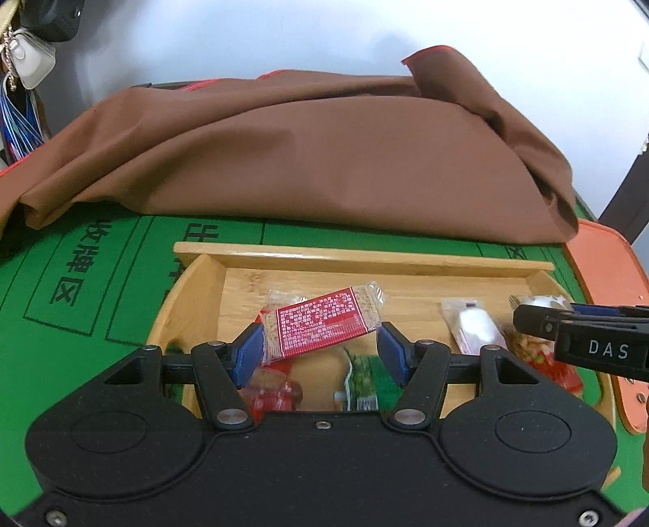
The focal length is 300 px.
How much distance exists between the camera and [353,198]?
0.272 meters

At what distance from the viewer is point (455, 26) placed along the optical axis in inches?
21.08

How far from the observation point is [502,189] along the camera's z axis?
0.322 m

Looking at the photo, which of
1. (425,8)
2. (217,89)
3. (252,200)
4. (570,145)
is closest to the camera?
(252,200)

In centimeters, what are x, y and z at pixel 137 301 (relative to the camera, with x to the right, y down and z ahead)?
(-15.3, 3.8, 21.3)

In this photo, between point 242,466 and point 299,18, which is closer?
point 242,466

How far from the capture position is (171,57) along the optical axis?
0.584 metres

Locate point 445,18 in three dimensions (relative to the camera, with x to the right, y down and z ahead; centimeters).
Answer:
(29.8, -57.9, 52.4)

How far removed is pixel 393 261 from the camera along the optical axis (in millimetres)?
243

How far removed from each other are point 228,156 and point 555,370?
32.6 centimetres

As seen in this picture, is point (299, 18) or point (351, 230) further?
point (299, 18)

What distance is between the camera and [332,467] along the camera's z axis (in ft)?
0.149

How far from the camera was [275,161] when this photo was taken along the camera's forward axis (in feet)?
0.848

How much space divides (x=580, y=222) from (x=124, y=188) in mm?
649

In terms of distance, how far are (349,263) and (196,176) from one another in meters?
0.158

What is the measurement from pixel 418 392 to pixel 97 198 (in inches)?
11.94

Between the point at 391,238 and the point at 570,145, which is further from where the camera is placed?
the point at 570,145

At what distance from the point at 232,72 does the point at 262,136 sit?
0.556 m

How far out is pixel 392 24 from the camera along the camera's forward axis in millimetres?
553

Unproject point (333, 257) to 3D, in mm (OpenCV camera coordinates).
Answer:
(8, 2, 237)

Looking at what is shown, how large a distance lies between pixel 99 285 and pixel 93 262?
32 millimetres

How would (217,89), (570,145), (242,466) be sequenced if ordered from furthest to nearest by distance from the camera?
(570,145) > (217,89) > (242,466)

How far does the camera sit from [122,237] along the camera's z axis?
0.252 metres
